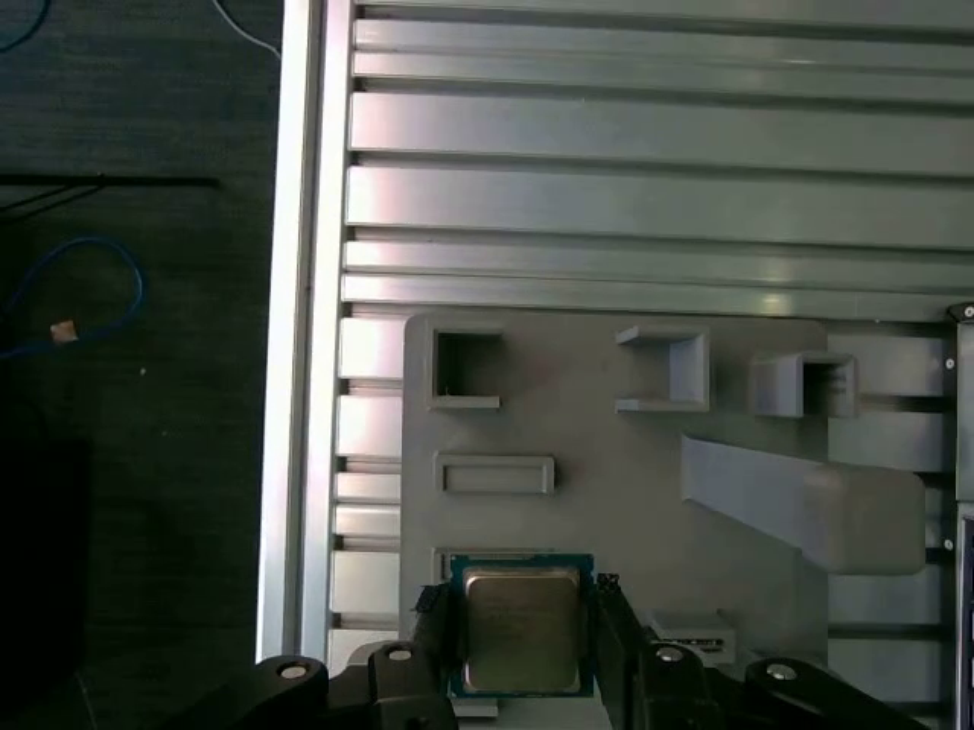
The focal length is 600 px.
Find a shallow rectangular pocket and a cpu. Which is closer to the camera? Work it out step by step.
Shallow rectangular pocket: at (495, 476), depth ≈ 29.4 cm
Cpu: at (521, 616), depth ≈ 14.8 cm
Compare the depths: 14.8 < 29.4
Closer to the camera: cpu
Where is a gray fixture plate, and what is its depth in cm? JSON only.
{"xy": [609, 504], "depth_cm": 30.4}
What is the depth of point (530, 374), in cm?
30.5
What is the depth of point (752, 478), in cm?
23.0
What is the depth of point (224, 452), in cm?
114.6
